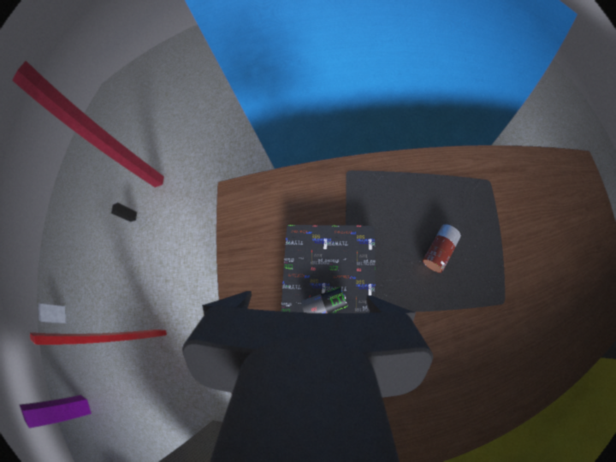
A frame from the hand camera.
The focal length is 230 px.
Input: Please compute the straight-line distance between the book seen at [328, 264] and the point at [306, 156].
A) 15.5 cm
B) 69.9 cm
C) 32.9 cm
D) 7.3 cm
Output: B) 69.9 cm
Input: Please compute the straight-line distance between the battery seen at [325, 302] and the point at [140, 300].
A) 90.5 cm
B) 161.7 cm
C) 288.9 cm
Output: B) 161.7 cm
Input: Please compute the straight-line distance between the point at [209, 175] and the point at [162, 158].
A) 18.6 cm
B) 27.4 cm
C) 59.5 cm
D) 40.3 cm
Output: C) 59.5 cm
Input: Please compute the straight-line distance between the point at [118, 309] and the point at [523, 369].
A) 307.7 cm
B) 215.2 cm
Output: B) 215.2 cm
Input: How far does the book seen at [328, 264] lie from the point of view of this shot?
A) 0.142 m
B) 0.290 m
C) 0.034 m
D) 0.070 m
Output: B) 0.290 m
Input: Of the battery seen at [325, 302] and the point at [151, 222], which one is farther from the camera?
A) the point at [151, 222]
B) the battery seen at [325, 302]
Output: A) the point at [151, 222]
